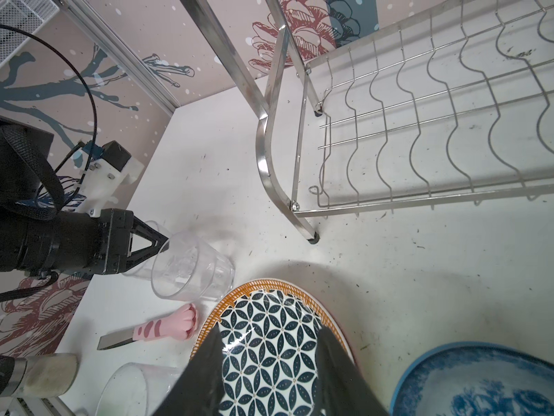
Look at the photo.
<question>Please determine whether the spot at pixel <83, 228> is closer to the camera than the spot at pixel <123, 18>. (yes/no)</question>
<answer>yes</answer>
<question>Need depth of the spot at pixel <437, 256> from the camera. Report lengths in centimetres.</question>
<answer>approximately 25.1 cm</answer>
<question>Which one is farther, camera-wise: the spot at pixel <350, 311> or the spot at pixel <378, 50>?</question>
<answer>the spot at pixel <378, 50></answer>
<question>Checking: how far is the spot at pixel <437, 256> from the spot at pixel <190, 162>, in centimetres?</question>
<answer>approximately 51.2 cm</answer>
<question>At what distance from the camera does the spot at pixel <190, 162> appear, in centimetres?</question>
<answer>approximately 56.0 cm</answer>
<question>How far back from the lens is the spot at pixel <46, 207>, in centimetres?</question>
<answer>approximately 22.1 cm</answer>
